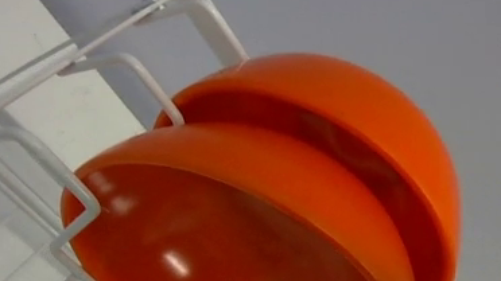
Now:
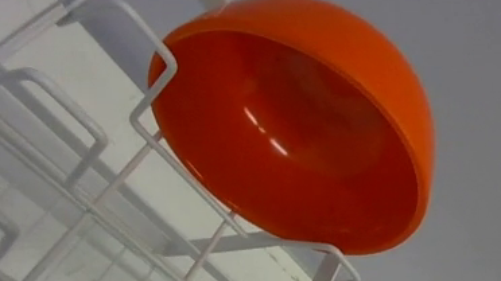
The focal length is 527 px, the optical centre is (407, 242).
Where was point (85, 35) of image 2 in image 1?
[92, 72]
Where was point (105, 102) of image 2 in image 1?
[106, 141]
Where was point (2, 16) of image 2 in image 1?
[7, 52]
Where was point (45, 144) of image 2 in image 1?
[39, 182]
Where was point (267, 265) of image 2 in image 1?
out of view
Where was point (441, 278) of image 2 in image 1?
out of view
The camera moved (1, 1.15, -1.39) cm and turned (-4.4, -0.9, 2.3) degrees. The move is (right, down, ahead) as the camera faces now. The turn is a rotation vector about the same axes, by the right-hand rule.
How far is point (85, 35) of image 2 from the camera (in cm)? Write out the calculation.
In image 1: (92, 72)
Lens distortion: small
Without the rotation = (92, 72) rotated by (4.4, 0.9, -2.3) degrees = (87, 41)
Disparity in y = 41 - 35 = 6 px, too small to triangulate
Depth by eye: about 40.4 cm
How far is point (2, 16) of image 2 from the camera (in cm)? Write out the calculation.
In image 1: (7, 52)
Lens distortion: too large to triangulate
Depth by eye: about 35.3 cm
